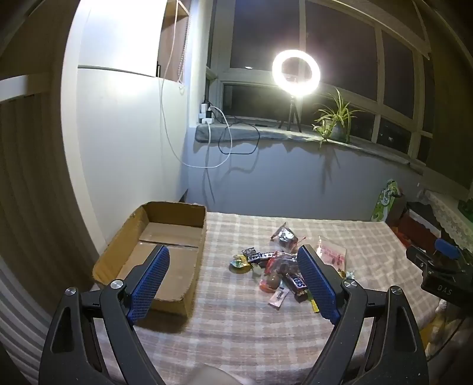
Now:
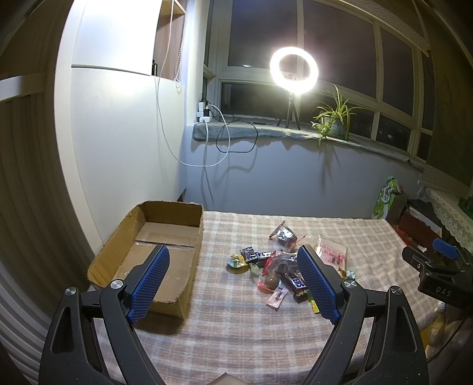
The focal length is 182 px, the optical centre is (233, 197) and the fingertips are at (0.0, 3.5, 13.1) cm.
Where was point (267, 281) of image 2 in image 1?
[268, 281]
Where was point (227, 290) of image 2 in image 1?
[230, 289]
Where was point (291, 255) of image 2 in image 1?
[292, 255]
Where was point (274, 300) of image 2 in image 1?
[276, 299]
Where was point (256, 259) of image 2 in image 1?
[258, 260]
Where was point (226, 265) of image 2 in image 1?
[228, 265]
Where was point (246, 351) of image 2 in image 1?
[248, 348]
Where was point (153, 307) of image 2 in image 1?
[157, 306]
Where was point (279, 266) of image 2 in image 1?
[280, 266]
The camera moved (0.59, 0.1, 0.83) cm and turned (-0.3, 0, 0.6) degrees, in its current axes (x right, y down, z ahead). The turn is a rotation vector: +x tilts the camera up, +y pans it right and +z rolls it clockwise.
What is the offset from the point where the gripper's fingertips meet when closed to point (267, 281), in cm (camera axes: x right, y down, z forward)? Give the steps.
Match in image 1: (268, 281)
Lens distortion: small
Without the rotation = (268, 281) rotated by (0.3, 0, -0.6) degrees = (269, 279)
Parallax in x = 269 − 267 = 2 px, too small to triangulate
Depth by eye ≈ 29.6 cm
Right of the camera ≈ 6.1 cm
Down from the camera ≈ 15.0 cm
From the fingertips = (right, down, depth) − fingertips = (6.1, 15.0, 29.6) − (0.0, 3.5, 13.1) = (6.1, 11.5, 16.5) cm
Between the fingers? no
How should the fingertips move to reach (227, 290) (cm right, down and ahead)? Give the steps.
Match in image 1: (230, 289)
Lens distortion: small
Without the rotation = (230, 289) rotated by (0.3, 0, -0.6) degrees = (231, 288)
Parallax in x = 231 − 227 = 4 px, too small to triangulate
Depth by eye ≈ 28.8 cm
Right of the camera ≈ -1.0 cm
Down from the camera ≈ 16.2 cm
From the fingertips = (right, down, depth) − fingertips = (-1.0, 16.2, 28.8) − (0.0, 3.5, 13.1) = (-1.0, 12.7, 15.7) cm
Between the fingers? no
